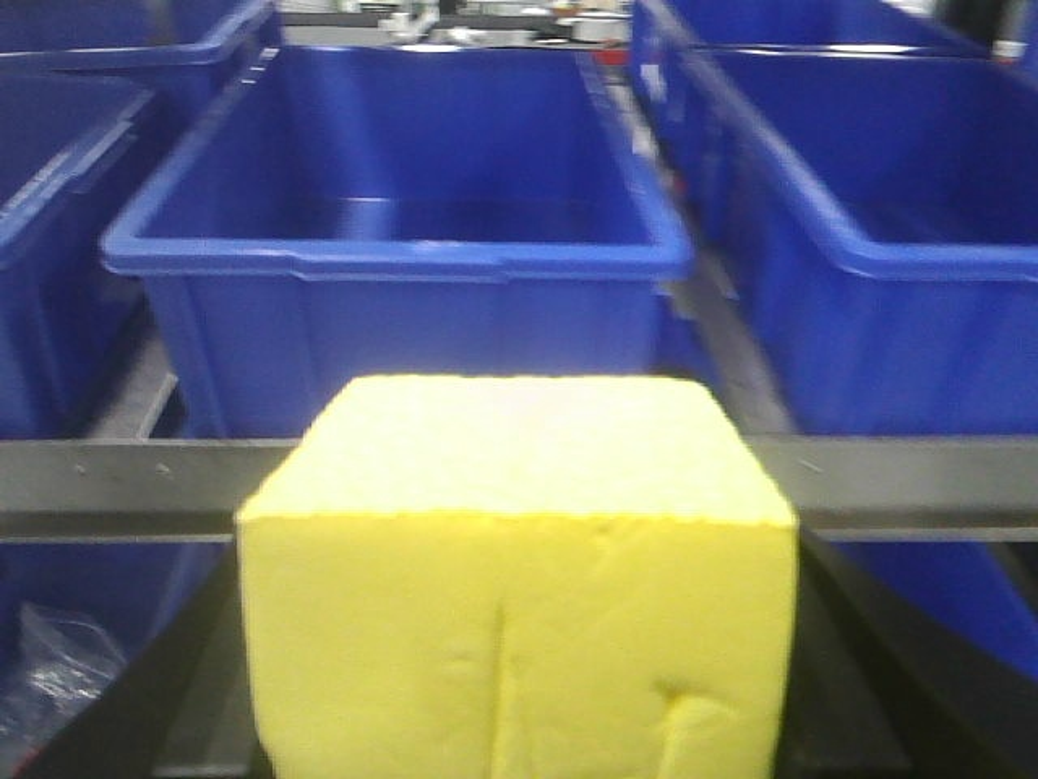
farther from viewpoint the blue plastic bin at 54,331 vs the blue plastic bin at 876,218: The blue plastic bin at 876,218
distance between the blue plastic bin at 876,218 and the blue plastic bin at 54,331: 32.9 inches
